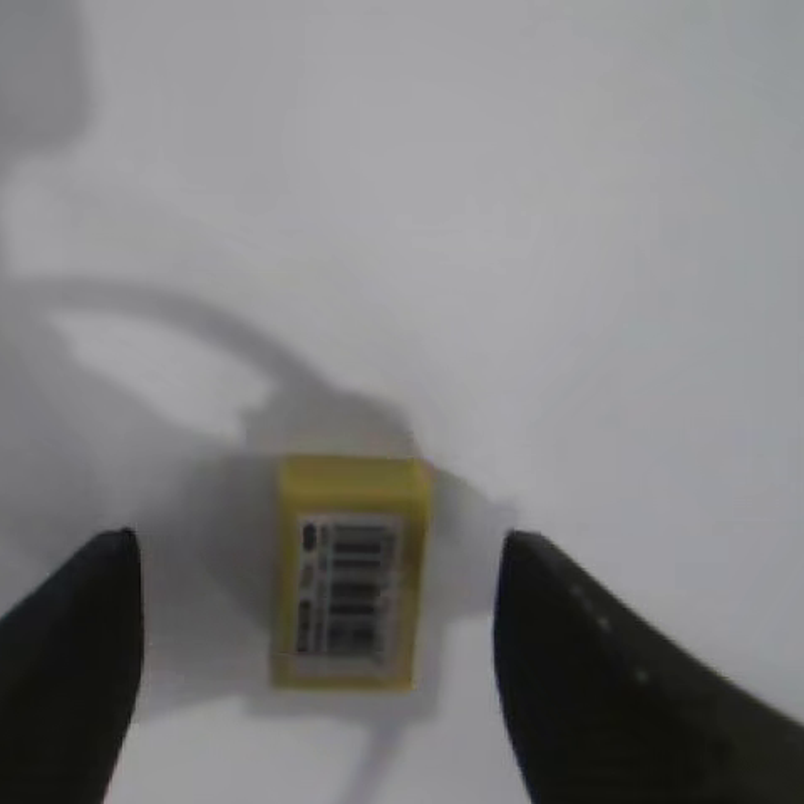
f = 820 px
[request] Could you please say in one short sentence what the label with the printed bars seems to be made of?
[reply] It seems to be made of paper or thin plastic.
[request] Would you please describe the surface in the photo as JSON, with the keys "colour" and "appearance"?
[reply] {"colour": "whitish grey", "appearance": "plain and smooth, with soft shadows across it"}
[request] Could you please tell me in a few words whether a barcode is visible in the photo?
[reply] Yes, there is one.
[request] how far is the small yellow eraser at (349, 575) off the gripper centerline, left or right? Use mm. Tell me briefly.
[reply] Roughly 4 mm to the right.
